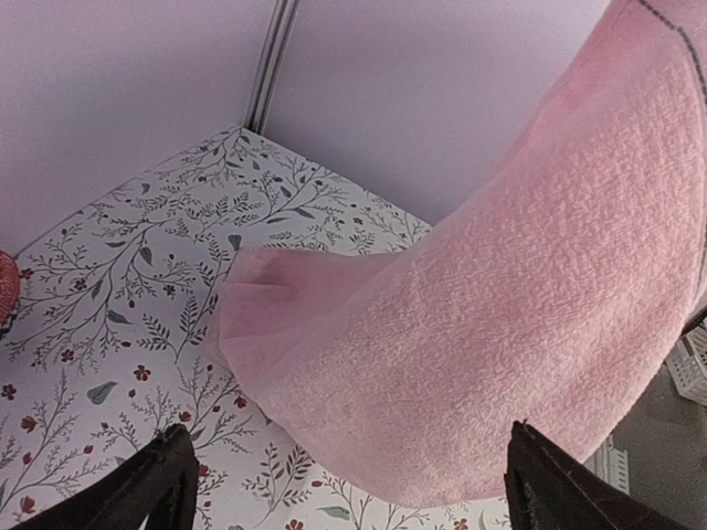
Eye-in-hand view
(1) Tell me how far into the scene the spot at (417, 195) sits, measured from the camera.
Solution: around 70 centimeters
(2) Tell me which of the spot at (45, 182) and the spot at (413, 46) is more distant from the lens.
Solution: the spot at (413, 46)
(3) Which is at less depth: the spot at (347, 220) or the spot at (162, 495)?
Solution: the spot at (162, 495)
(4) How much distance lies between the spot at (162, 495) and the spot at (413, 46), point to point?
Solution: around 65 centimeters
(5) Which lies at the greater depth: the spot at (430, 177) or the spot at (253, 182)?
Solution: the spot at (430, 177)
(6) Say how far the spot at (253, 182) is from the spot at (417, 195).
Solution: around 31 centimeters
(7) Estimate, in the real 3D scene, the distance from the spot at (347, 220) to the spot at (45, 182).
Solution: around 44 centimeters
